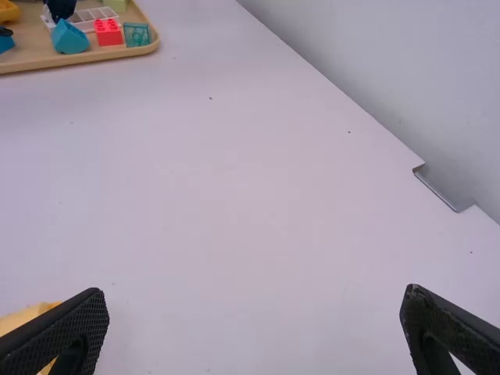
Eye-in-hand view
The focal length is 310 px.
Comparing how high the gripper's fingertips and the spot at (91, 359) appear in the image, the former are higher.
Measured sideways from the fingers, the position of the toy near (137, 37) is 157 millimetres to the left.
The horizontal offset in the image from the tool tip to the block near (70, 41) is 231 millimetres to the left.
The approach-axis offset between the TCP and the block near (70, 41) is 358 millimetres.
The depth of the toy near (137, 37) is 416 millimetres.
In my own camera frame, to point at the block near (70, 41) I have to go up.
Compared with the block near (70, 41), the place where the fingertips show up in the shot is lower.
